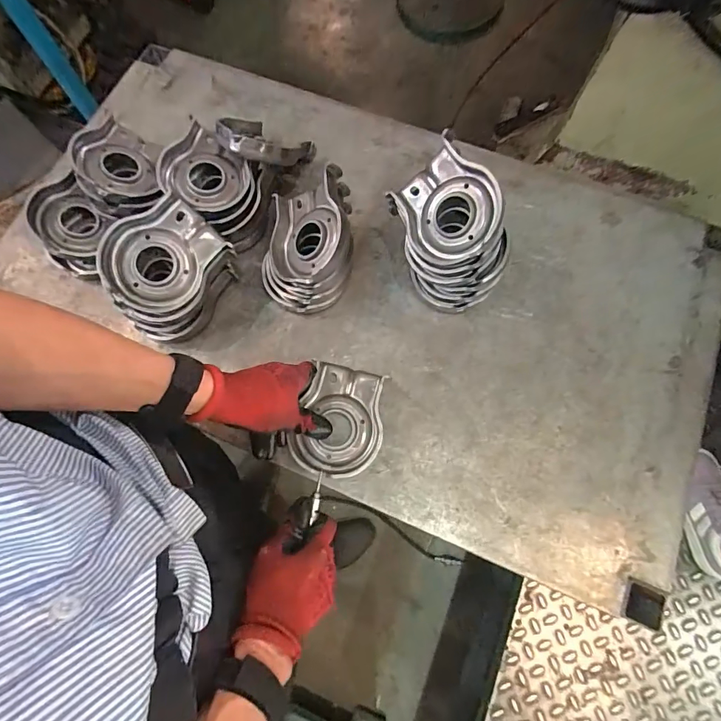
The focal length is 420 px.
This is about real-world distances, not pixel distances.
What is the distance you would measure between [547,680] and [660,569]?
1.686 feet

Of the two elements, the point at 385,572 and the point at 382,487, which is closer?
the point at 382,487

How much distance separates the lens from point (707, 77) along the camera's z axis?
0.470 m

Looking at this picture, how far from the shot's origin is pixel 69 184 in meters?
0.518

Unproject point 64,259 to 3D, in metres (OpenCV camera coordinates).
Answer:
(-0.368, -0.125, 0.519)

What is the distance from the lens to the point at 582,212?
559mm

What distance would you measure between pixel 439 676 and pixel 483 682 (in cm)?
13.1

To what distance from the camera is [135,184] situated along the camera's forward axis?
516 mm

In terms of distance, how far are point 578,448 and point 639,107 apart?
1.422ft

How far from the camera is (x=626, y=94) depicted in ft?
1.690

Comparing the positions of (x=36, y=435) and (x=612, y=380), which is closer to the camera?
(x=36, y=435)

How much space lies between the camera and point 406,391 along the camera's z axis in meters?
0.494

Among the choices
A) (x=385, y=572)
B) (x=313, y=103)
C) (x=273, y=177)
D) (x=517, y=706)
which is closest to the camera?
(x=273, y=177)

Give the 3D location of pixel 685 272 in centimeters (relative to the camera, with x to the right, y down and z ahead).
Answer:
(41.0, -11.0, 52.7)

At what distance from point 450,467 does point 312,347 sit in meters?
0.214

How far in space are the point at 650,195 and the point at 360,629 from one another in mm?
1119

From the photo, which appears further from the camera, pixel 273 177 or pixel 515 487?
pixel 273 177

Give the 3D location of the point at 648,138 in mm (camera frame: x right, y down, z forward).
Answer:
(382, -295, 555)

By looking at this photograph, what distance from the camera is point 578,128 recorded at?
22.78 inches

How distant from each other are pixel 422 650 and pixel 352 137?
45.44 inches

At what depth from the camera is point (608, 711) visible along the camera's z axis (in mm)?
759

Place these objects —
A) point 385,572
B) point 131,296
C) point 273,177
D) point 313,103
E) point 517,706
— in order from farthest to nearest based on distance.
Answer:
1. point 385,572
2. point 517,706
3. point 313,103
4. point 273,177
5. point 131,296

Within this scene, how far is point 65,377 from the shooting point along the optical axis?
0.273 m
